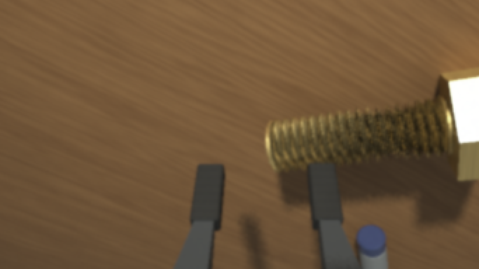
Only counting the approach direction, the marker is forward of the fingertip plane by 11mm.
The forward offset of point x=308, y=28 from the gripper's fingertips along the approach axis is 30mm.
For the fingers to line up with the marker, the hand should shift 57mm right.
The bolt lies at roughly 113mm from the camera.
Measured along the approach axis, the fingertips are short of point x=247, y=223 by 33mm.
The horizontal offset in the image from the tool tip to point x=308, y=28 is 13mm right.
